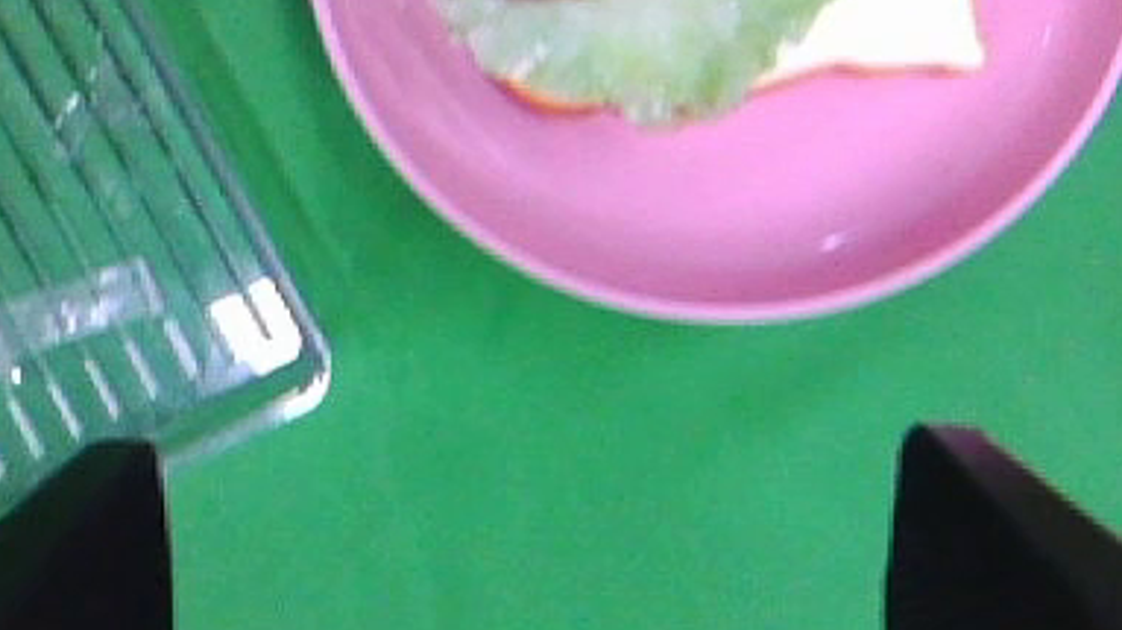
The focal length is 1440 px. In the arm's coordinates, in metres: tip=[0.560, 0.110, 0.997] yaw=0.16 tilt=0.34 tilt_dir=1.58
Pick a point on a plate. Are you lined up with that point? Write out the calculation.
Plate: pixel (833, 191)
Going straight down, the gripper lands at: (450, 251)
Gap right in the image ≈ 0.100 m
Gap up in the image ≈ 0.018 m
Image right, in the arm's axes = (cos(yaw), sin(yaw)) = (cos(0.16), sin(0.16)) = (0.987, 0.159)
Image up, in the arm's axes = (-sin(yaw), cos(yaw)) = (-0.159, 0.987)
Move = gap right * image right + gap up * image up = 0.100 * (0.987, 0.159) + 0.018 * (-0.159, 0.987) = (0.096, 0.034) m
Goal = tip + move = (0.560, 0.110) + (0.096, 0.034) = (0.656, 0.144) m
Distance to move = sqrt(0.096^2 + 0.034^2) = 0.102 m
Lined up (within 0.02 m)? 0.102 >= 0.02, so no
